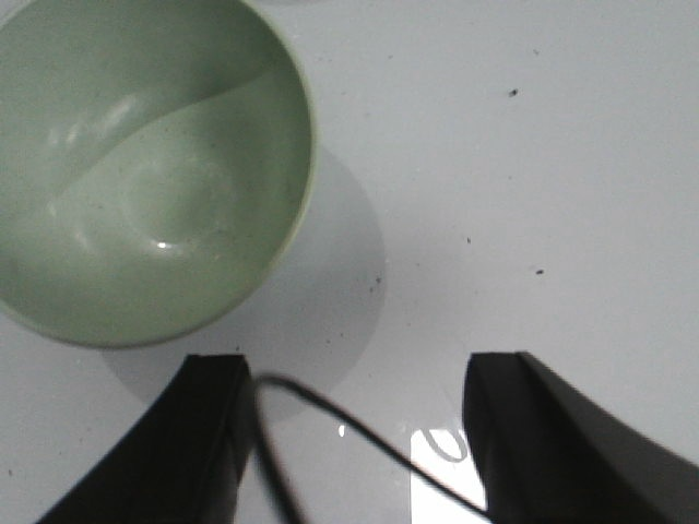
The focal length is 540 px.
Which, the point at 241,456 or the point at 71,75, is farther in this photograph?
the point at 71,75

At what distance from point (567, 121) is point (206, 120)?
0.17 meters

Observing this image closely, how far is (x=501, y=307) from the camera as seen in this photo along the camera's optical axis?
238 mm

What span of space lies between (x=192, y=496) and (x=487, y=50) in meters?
0.24

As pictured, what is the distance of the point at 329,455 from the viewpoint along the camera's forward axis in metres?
0.23

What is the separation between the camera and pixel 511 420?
90 millimetres

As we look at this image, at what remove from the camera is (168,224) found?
247mm

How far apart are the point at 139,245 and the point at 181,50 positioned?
88 mm

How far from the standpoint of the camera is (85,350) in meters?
0.24

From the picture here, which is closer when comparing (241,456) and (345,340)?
(241,456)

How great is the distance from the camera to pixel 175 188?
25.0cm

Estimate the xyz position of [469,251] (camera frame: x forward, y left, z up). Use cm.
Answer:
(24.2, -5.5, -0.1)

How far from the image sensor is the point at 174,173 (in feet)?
0.82

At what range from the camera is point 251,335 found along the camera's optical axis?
0.24 meters

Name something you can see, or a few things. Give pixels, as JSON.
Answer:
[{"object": "thin dark cable", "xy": [358, 427]}]

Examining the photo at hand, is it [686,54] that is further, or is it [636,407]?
[686,54]

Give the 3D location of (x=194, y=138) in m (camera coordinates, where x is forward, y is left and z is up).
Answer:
(0.253, 0.071, 0.052)

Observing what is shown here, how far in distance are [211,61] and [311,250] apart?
0.09 m
